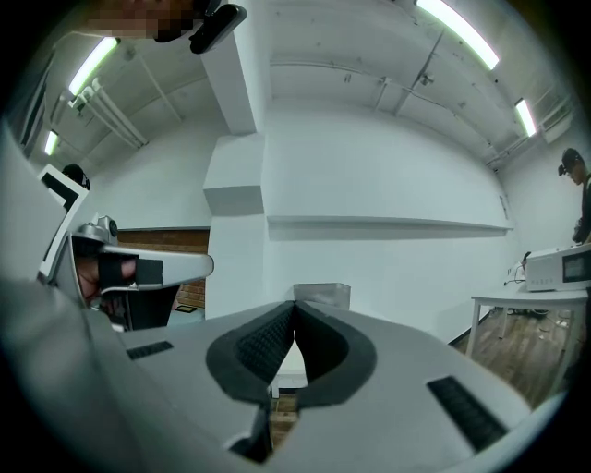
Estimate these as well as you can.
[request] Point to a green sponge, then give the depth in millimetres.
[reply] not in frame
[request] How far off is the grey box at x=320, y=294 from whoever took this picture? Report lengths in millimetres. Roughly is fine. Digits only.
[reply] 903
[request] How far is the surface at x=245, y=177 to the surface at x=240, y=260? Report lengths in millimetres. Roughly is fine. Digits only.
[reply] 520
